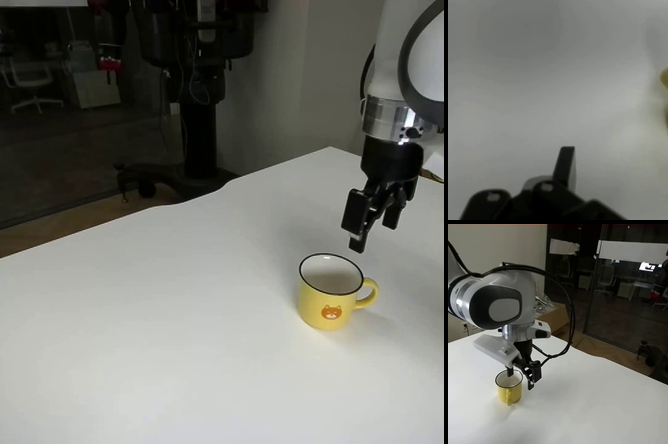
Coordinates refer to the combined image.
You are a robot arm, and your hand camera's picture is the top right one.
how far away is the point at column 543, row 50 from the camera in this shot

10.0 inches.

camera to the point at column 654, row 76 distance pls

9.7 inches.

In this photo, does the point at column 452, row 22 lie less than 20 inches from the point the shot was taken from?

Yes.

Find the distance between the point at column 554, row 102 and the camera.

10.5 inches.

